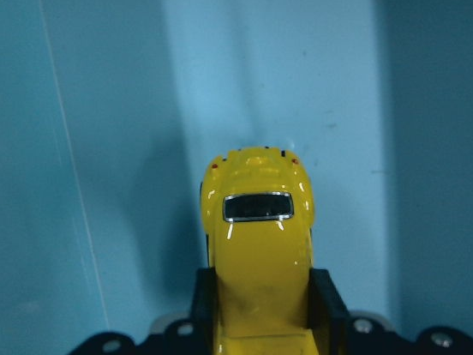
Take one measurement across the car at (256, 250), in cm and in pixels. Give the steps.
Real span ≈ 4.1 cm
Opposite edges: (207, 252), (312, 249)
Span in the image = √((312 - 207)² + (252 - 249)²) = 105 px
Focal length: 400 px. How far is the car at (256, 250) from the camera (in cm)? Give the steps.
Distance = focal length · real span / span in the image = 400 · 4.1 / 105 = 15.6 cm
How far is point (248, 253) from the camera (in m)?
0.145
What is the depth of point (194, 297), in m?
0.133
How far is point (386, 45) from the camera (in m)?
0.192
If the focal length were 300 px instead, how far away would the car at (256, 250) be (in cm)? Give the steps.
Distance = focal length · real span / span in the image = 300 · 4.1 / 105 = 11.7 cm
